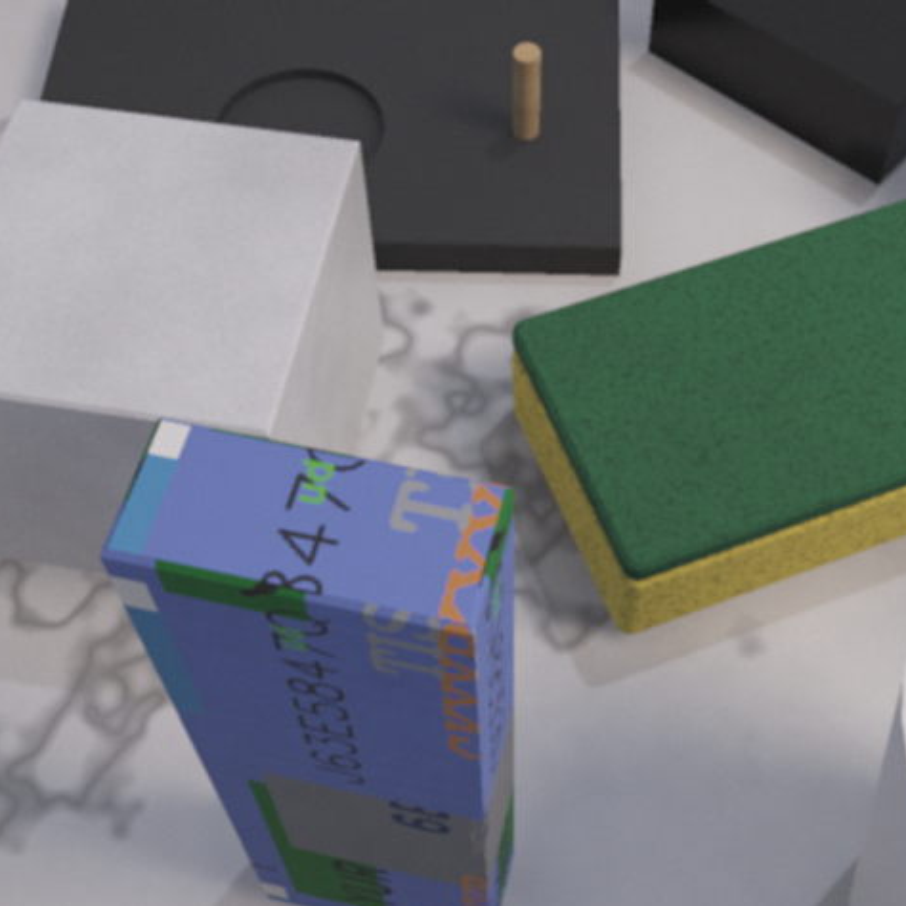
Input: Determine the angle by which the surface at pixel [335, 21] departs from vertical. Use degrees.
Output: 90 deg
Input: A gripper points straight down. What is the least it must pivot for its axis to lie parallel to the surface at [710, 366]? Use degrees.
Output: 90 deg
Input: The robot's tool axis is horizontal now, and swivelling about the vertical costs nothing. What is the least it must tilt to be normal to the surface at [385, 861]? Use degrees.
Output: 0 deg
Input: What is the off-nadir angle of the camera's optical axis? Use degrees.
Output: 32 deg
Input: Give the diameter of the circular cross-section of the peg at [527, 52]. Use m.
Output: 0.006 m
